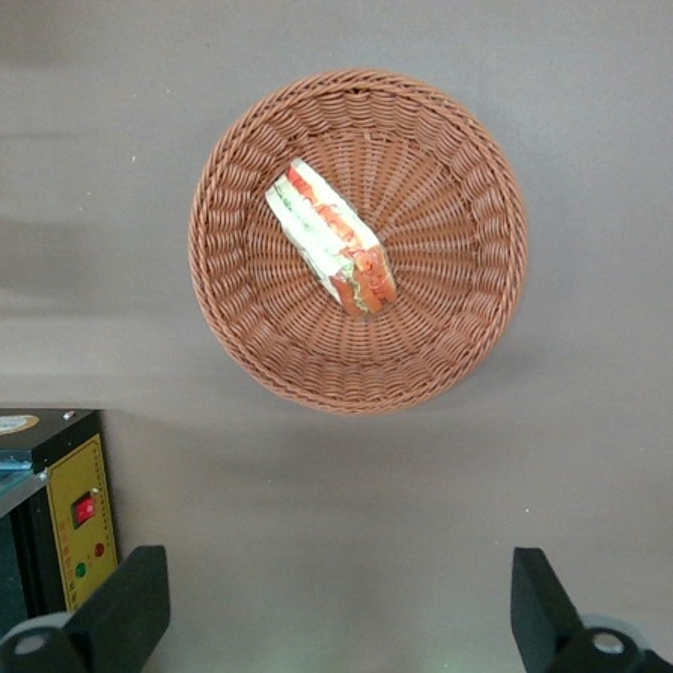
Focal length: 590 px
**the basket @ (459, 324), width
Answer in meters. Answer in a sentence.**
The real-world width of the basket @ (459, 324) is close to 0.292 meters.

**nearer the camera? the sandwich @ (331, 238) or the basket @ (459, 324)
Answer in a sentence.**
In the depth comparison of the sandwich @ (331, 238) and the basket @ (459, 324), the closer one is the sandwich.

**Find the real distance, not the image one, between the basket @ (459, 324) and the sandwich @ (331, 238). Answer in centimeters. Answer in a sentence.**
A string stretched from the basket @ (459, 324) to the sandwich @ (331, 238) would measure 15.9 centimeters.

